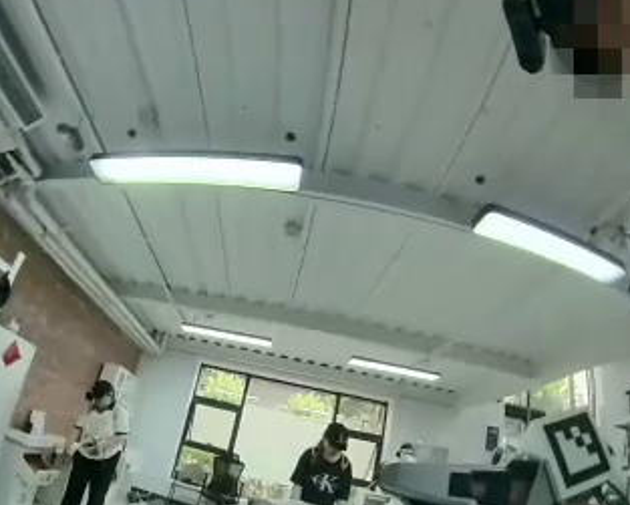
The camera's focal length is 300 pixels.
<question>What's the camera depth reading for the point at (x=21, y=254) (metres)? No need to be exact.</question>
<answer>1.5</answer>
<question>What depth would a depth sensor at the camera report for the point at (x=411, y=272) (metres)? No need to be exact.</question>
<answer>2.9</answer>
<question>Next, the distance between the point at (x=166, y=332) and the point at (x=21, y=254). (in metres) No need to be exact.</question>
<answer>3.6</answer>
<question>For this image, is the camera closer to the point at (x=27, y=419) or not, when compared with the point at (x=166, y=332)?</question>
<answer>yes</answer>
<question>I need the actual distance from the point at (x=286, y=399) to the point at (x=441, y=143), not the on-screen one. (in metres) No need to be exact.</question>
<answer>4.2</answer>
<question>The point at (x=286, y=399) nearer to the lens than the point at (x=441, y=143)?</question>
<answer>no</answer>
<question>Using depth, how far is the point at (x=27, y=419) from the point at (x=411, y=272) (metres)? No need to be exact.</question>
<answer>4.3</answer>
